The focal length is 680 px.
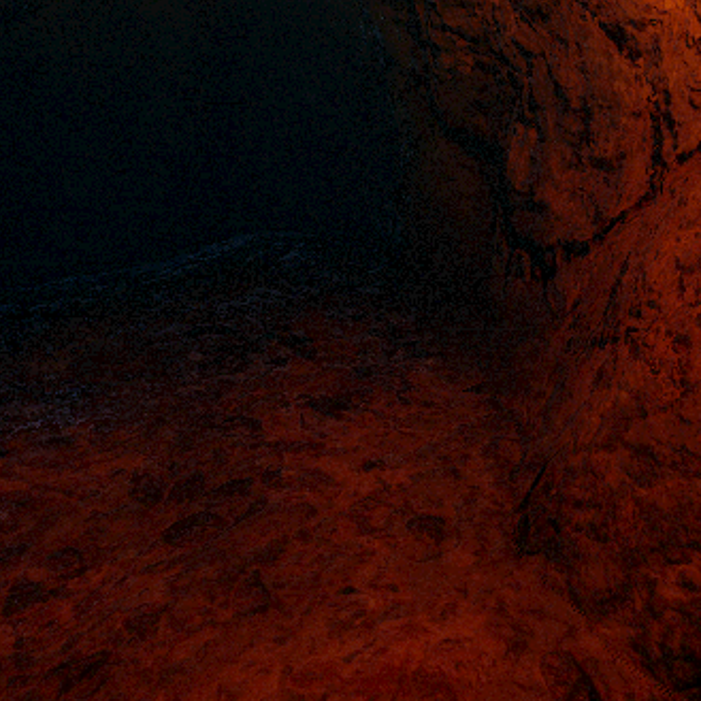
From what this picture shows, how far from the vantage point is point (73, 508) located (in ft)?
9.21

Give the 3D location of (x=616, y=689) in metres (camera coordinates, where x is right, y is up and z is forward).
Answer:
(0.64, -0.79, 1.71)

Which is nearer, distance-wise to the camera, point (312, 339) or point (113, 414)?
point (113, 414)

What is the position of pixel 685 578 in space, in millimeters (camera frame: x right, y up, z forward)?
(842, -562, 1723)

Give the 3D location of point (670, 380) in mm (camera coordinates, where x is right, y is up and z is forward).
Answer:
(950, -90, 1949)

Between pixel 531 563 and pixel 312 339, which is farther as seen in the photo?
pixel 312 339

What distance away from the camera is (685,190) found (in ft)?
7.68

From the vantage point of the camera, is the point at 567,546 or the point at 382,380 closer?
the point at 567,546

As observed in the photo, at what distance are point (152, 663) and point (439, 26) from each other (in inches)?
145

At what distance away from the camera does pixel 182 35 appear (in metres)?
5.43

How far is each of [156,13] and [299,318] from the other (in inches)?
116

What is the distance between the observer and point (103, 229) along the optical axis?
5.80 metres

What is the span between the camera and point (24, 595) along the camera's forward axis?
8.00 feet

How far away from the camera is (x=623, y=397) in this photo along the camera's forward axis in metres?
2.12

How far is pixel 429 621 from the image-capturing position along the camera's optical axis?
1949mm

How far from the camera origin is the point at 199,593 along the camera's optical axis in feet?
7.30

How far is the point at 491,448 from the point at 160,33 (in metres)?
4.46

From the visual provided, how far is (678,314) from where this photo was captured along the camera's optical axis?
203 cm

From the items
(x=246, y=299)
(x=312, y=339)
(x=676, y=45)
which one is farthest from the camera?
(x=246, y=299)

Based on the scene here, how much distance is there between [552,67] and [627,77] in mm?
564

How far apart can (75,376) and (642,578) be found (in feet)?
9.95

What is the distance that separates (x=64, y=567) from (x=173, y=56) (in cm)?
429

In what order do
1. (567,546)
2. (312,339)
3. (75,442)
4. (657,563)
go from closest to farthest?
(657,563) → (567,546) → (75,442) → (312,339)
